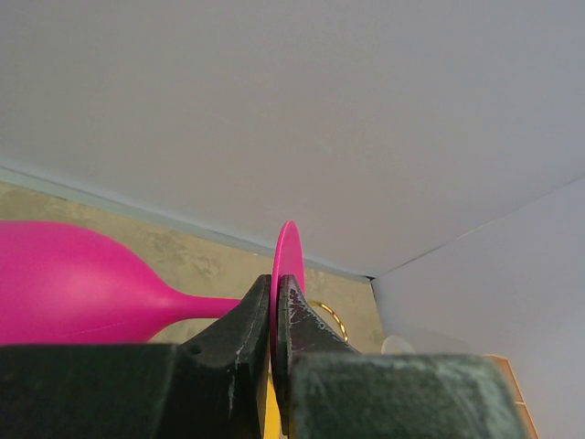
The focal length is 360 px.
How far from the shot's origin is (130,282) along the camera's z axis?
0.494 ft

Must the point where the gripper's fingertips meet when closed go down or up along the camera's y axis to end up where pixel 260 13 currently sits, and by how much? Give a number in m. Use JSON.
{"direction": "up", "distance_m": 0.252}

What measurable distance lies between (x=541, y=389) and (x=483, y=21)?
69.4 cm

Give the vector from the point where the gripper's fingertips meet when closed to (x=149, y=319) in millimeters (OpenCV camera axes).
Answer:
(-54, 16, 1)

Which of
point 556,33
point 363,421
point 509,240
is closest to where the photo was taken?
point 363,421

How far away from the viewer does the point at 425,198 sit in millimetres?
735

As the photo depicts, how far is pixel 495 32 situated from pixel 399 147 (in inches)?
8.16

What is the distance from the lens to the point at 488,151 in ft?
2.076

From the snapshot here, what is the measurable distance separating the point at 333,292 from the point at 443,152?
424 millimetres

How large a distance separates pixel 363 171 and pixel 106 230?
43.8cm

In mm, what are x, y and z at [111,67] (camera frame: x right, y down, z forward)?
(-217, -181, 410)

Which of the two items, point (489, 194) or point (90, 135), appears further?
point (489, 194)

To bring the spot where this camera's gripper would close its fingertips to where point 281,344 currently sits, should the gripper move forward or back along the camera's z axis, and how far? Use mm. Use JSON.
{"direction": "back", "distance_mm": 67}

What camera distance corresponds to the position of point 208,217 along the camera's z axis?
26.93 inches

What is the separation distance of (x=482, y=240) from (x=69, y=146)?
869 mm

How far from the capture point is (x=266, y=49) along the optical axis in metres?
0.419

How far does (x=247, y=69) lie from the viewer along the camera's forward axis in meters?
0.436

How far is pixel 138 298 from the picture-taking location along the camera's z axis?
14.8 centimetres

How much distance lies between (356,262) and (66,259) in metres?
0.856

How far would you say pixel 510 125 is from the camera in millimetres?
582

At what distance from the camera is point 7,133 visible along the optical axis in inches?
18.28

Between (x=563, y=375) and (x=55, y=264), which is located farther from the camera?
(x=563, y=375)

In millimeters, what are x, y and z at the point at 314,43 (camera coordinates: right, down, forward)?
(21, -213, 420)

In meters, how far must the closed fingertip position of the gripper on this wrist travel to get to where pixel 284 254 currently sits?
0.012

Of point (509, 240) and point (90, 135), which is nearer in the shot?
point (90, 135)

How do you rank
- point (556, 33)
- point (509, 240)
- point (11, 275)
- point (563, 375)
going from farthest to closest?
point (509, 240) > point (563, 375) > point (556, 33) > point (11, 275)

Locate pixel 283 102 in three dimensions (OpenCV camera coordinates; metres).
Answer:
(-0.018, -0.164, 0.487)
